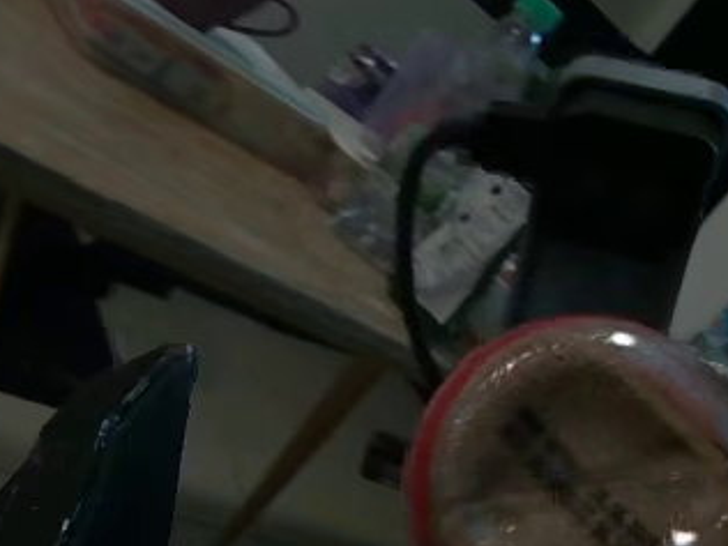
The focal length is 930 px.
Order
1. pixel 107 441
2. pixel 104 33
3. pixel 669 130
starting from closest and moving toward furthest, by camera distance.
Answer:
pixel 107 441, pixel 669 130, pixel 104 33

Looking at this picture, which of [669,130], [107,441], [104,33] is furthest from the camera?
[104,33]

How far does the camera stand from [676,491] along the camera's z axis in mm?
101

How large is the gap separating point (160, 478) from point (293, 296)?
463 mm

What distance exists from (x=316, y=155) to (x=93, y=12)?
22.3 centimetres

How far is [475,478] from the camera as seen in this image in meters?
0.11

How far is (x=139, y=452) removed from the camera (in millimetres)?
88

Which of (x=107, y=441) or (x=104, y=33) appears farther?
(x=104, y=33)

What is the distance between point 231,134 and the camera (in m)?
0.73

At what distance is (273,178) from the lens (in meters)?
0.74

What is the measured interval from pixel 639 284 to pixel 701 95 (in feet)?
0.16

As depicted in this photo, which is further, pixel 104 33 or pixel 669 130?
pixel 104 33

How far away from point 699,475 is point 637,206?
0.433 ft

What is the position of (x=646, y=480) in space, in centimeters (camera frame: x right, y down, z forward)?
(3.2, 2.4, 10.3)

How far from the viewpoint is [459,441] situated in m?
0.11

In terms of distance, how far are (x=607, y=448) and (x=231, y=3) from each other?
2.136ft

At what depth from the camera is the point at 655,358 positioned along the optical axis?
110 mm

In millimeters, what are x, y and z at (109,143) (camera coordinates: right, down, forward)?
(-143, -72, 525)

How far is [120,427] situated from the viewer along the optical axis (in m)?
0.09

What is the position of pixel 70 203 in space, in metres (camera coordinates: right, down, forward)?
(-0.142, -0.033, 0.454)

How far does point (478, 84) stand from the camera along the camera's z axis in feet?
2.46

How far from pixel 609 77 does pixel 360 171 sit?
54.7cm

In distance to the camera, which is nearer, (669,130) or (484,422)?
(484,422)
